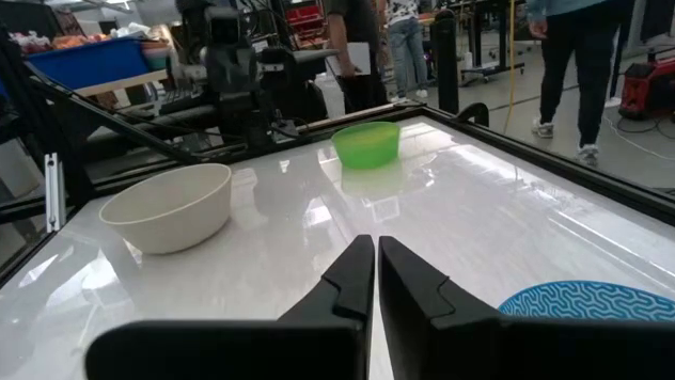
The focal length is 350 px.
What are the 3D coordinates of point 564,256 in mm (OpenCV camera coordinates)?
(220, 65, 333)

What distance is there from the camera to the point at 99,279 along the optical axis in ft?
1.454

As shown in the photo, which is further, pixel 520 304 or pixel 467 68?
pixel 467 68

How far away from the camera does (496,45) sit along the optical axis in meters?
3.719

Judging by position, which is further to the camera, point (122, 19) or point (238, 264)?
point (122, 19)

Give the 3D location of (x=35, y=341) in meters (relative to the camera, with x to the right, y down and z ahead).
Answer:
(-0.318, 0.159, 0.360)

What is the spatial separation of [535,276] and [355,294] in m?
0.313

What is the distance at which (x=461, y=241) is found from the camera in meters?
0.383

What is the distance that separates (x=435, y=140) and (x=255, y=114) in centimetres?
36.1

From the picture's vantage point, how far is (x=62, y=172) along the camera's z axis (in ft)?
2.008

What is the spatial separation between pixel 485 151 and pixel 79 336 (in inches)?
23.84

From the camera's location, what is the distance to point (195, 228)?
1.441ft

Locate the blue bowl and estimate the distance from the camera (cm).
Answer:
(587, 299), 19.9 cm

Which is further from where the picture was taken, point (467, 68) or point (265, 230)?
point (467, 68)

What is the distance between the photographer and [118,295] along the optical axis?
0.407 m

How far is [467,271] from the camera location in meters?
0.338

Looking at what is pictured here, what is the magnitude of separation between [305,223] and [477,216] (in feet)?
0.724

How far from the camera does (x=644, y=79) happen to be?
7.713ft
